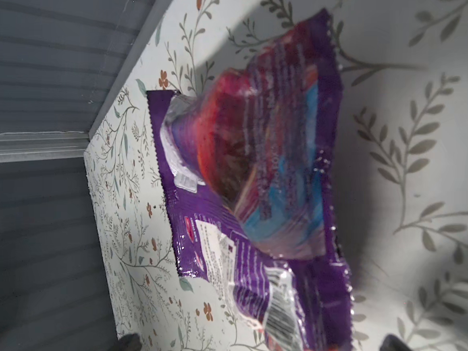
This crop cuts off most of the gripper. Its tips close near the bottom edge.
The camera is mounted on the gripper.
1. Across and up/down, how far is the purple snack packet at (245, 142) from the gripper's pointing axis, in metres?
Left by 0.003 m and up by 0.063 m.
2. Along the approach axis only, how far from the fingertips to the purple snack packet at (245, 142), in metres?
0.019 m.
